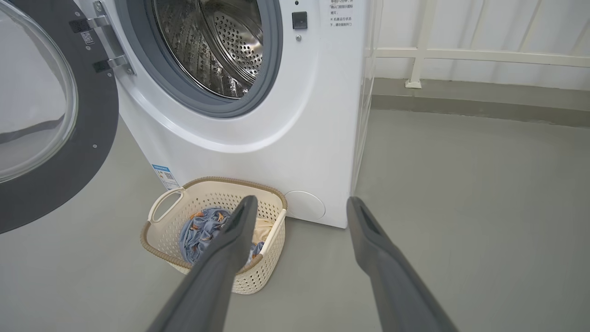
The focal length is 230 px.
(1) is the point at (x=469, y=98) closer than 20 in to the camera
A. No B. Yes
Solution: A
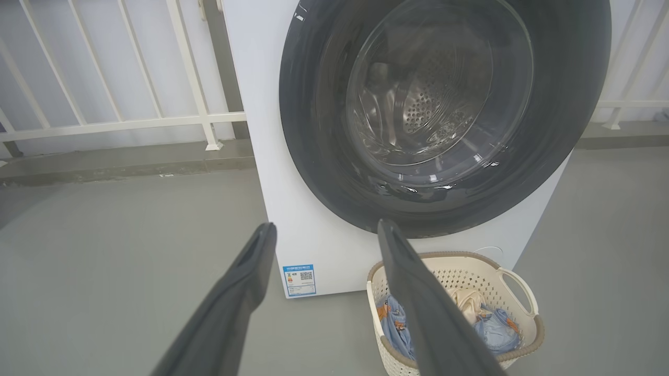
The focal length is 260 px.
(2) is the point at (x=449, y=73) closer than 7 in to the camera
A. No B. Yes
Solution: A
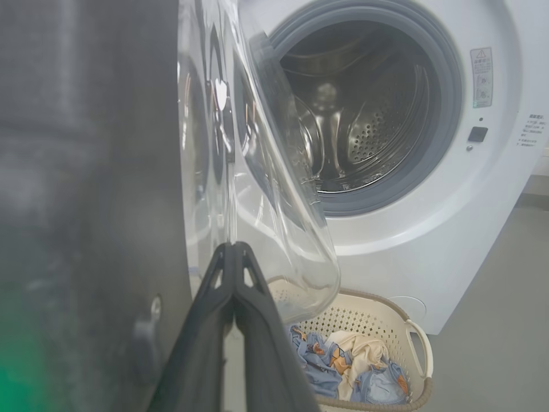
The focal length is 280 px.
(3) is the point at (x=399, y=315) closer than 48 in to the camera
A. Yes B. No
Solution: A
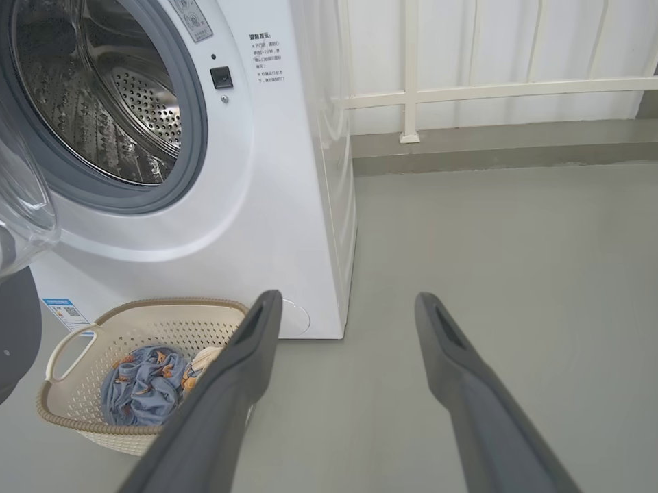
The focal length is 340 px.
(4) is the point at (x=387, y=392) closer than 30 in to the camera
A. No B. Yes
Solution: B
